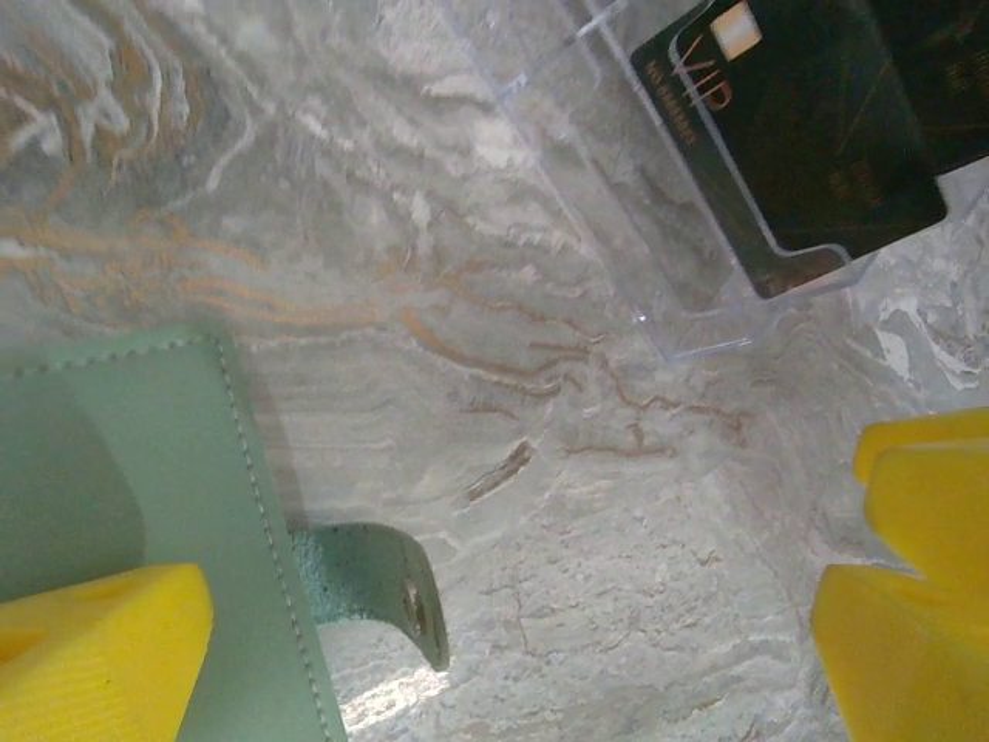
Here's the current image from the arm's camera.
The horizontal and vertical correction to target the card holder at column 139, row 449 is 2.8 inches left and 0.3 inches up.
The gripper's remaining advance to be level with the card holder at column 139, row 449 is 1.2 inches.
